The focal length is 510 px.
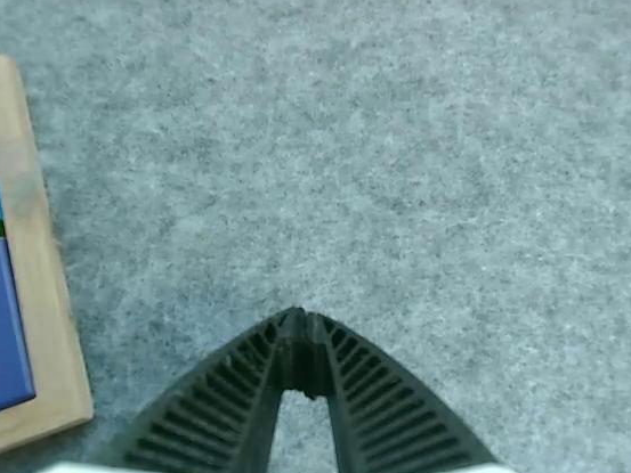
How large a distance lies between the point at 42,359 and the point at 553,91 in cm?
18.3

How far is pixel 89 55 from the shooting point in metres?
0.181

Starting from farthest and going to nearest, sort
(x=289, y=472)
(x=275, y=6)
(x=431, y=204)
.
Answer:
1. (x=275, y=6)
2. (x=431, y=204)
3. (x=289, y=472)

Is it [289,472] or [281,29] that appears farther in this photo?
[281,29]

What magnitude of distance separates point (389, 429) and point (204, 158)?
111 millimetres

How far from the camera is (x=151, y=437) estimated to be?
0.278ft

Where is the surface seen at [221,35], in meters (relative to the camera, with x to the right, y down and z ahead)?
(-0.033, -0.072, 0.185)

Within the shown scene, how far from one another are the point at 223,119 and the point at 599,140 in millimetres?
130

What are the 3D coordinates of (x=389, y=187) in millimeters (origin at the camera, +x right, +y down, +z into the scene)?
(24, -16, 168)

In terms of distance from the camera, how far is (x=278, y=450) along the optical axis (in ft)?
0.470

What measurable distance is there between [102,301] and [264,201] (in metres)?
0.056

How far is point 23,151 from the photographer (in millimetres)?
165

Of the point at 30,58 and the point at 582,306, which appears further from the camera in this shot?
the point at 30,58

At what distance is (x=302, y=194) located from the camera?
0.166 m

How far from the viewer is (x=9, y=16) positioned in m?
0.186

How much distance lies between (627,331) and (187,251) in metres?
0.137

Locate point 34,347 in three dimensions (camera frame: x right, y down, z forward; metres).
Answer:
(-0.075, 0.030, 0.143)

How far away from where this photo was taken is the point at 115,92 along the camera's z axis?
0.581 feet

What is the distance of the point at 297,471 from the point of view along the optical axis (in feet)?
0.465

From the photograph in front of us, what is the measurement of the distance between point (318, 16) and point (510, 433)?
15.3 cm

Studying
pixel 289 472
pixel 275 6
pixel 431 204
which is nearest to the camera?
pixel 289 472

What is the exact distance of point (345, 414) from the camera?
92mm

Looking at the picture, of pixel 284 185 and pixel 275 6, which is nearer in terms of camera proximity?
pixel 284 185
